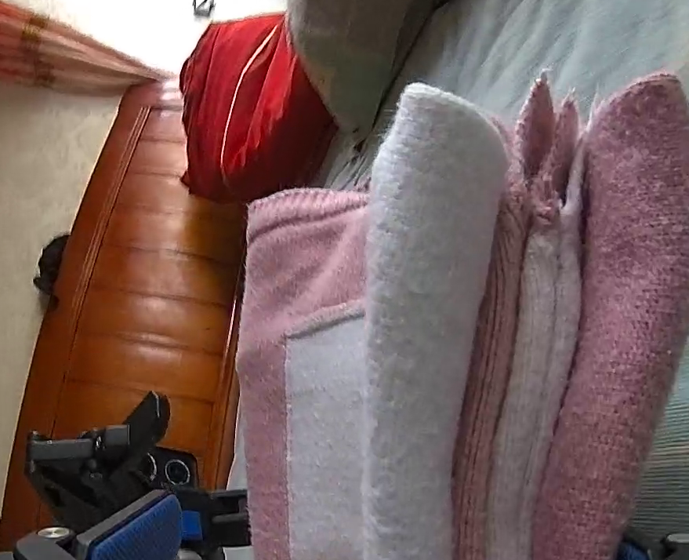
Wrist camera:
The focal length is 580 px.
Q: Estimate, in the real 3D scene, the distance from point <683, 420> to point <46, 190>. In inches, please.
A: 69.8
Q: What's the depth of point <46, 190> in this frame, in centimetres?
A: 158.3
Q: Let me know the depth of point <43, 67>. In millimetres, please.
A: 1664
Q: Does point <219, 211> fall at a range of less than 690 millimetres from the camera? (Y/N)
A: N
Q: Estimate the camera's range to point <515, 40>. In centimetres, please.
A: 37.0
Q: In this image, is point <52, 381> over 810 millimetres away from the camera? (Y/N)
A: Y
